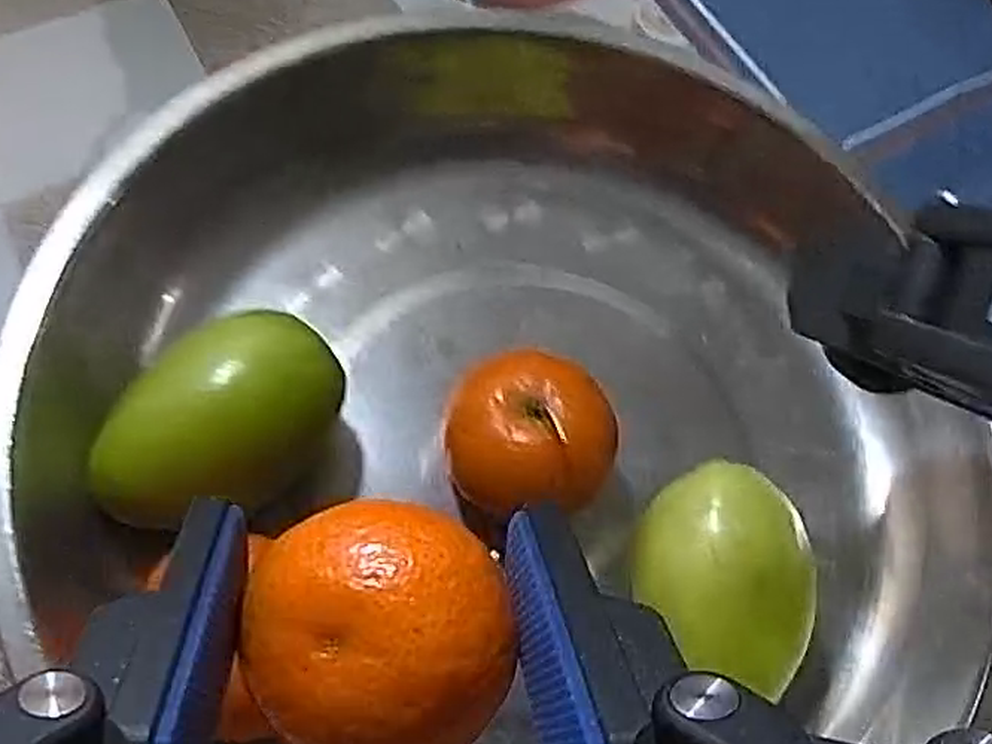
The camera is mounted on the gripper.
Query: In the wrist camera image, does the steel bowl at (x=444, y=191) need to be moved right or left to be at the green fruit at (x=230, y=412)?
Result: left
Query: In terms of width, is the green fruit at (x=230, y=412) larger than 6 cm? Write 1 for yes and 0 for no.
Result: 0
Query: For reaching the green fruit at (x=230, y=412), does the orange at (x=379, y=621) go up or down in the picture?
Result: up
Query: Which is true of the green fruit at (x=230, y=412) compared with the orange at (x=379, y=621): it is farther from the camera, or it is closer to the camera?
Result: farther
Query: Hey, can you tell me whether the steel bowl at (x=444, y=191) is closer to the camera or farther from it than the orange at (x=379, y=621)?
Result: farther
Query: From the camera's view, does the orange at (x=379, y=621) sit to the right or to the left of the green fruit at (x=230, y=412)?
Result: right
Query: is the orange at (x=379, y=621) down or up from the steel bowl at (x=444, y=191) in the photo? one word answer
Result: down
